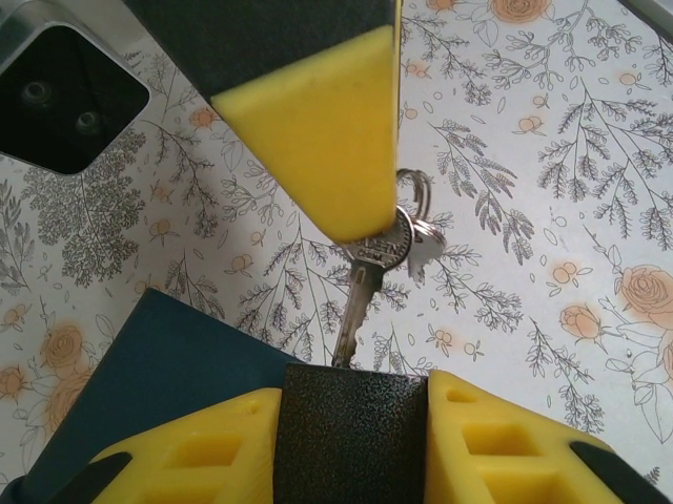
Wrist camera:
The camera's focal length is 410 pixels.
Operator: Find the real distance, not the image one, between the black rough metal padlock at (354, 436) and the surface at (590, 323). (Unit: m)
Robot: 0.180
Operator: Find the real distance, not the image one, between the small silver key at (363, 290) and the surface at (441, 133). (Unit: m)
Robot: 0.203
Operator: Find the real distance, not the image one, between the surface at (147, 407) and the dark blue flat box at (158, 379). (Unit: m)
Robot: 0.007
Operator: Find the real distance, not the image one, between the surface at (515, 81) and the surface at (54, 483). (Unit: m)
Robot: 0.306
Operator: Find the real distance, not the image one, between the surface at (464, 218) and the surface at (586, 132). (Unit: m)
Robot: 0.093
